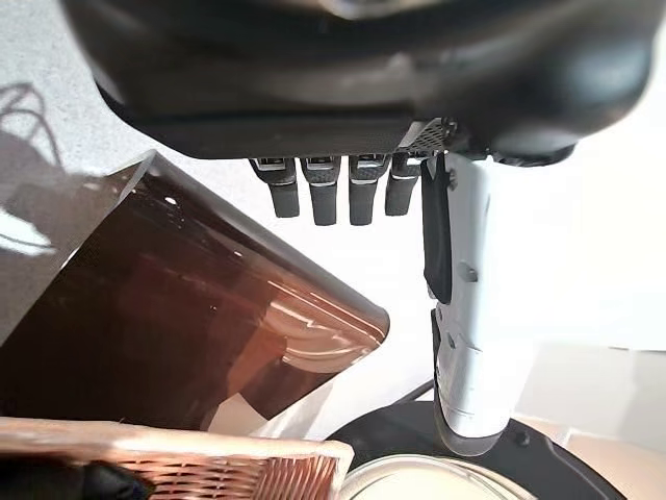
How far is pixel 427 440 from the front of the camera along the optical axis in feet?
1.13

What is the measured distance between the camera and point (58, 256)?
16.02 inches

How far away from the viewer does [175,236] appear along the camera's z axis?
0.743 ft

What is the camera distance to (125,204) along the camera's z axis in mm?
206

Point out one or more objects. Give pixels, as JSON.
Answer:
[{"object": "box", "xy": [178, 323]}]

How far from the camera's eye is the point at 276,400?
0.35 m

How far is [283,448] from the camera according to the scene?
0.18 meters

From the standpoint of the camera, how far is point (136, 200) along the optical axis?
0.21 m

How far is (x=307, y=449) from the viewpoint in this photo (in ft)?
0.64
